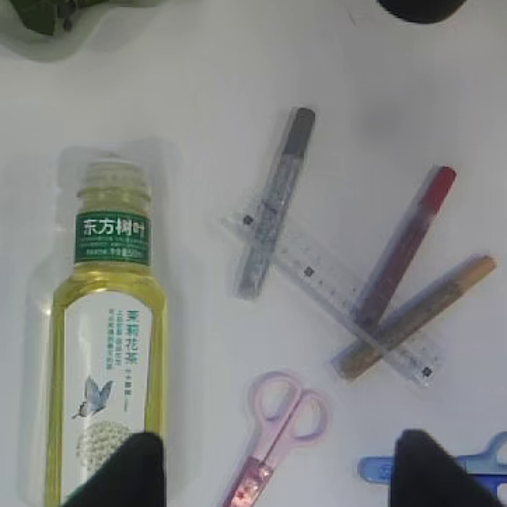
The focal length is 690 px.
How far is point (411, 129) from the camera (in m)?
0.470
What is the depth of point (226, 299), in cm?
43.0
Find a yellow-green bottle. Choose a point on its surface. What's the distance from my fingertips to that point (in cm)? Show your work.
Where the fingertips would meet: at (282, 501), depth ~ 12.0 cm
Yellow-green bottle: at (108, 310), depth ~ 35.4 cm
Ahead = object depth - fingertip depth = 35.4 - 12.0 = 23.4 cm
Right of the fingertips ~ -8.4 cm
Down from the fingertips ~ -2.9 cm
Distance = sqrt(ahead**2 + right**2 + down**2) = sqrt(23.4**2 + (-8.4)**2 + (-2.9)**2) = 25.0 cm
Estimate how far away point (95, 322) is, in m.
0.352
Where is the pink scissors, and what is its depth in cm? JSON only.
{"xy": [280, 436], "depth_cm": 42.6}
